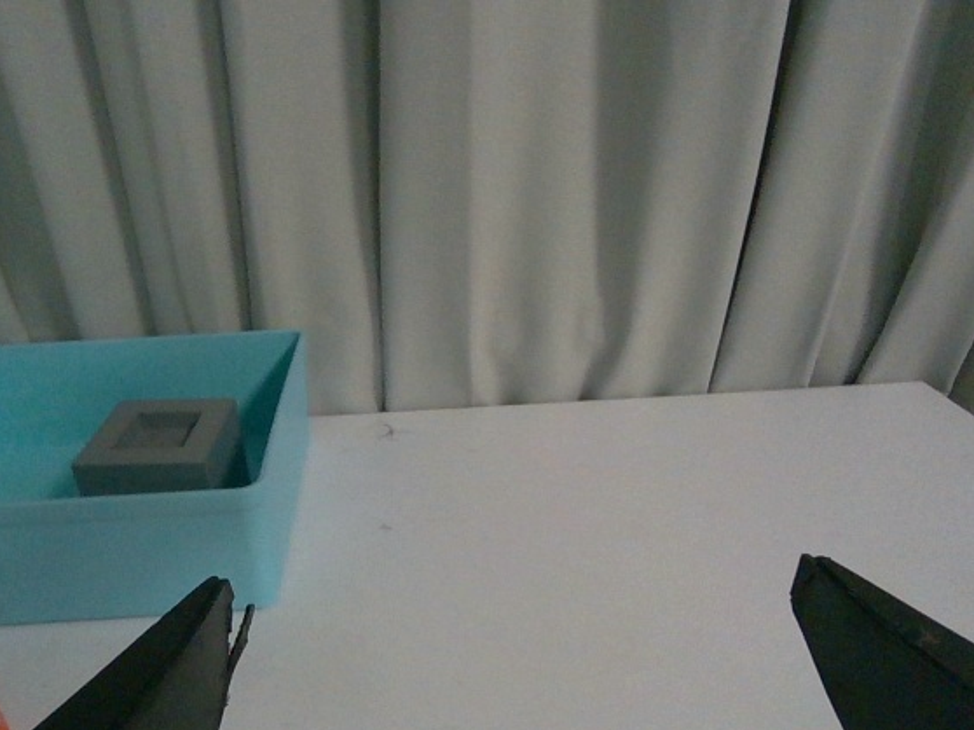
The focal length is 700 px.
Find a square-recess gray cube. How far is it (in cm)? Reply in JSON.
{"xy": [163, 444], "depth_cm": 48.7}
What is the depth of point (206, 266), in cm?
58.3
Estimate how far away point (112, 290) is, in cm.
59.5
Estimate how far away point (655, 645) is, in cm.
43.0
